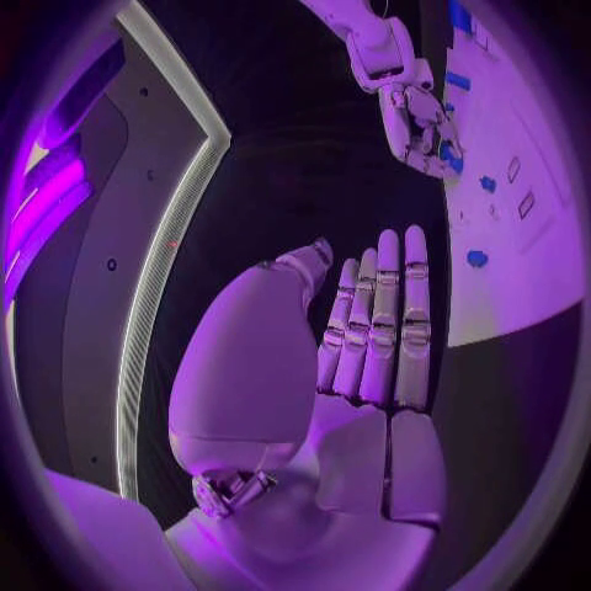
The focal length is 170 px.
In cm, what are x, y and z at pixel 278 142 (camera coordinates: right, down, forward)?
(-12.6, -74.9, 86.1)

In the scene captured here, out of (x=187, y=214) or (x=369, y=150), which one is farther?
(x=187, y=214)

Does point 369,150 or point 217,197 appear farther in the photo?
point 217,197

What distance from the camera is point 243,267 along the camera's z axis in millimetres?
739

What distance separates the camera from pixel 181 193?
3.032 feet

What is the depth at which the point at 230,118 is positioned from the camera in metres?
0.99

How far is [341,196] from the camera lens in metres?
0.63

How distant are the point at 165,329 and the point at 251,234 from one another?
0.71 m

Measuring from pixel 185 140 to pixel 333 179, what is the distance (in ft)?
3.75

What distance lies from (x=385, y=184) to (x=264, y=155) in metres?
0.71

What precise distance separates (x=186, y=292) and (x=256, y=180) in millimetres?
639

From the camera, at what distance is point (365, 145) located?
0.64 m

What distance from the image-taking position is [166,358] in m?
0.76

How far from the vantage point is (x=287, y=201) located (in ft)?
2.37

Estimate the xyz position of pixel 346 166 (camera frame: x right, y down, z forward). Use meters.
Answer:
(0.209, -0.460, 0.652)

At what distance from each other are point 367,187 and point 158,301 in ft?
4.22

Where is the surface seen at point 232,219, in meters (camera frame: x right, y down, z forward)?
(-0.363, -0.328, 0.833)

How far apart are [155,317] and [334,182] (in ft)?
4.03

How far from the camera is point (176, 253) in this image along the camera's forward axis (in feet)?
3.11

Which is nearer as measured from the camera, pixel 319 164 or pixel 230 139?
pixel 319 164

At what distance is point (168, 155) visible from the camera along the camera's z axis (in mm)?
815
